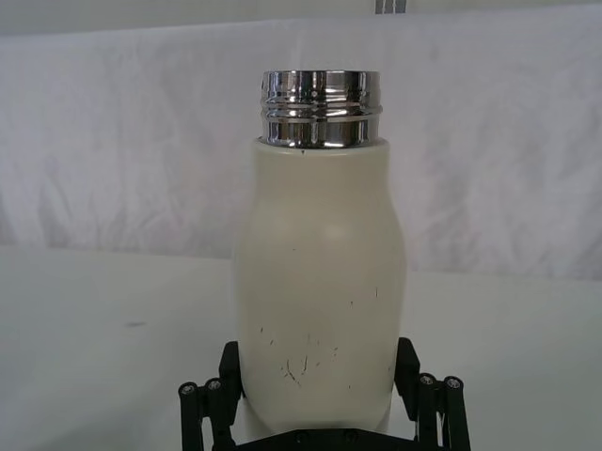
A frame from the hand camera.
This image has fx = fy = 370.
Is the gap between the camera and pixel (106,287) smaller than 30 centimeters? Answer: Nope
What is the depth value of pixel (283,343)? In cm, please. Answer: 13.1
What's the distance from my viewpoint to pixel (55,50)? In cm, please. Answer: 52.7
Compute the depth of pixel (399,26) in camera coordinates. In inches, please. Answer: 17.4
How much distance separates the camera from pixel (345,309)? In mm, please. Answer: 125
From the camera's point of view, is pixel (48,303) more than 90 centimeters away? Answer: Nope
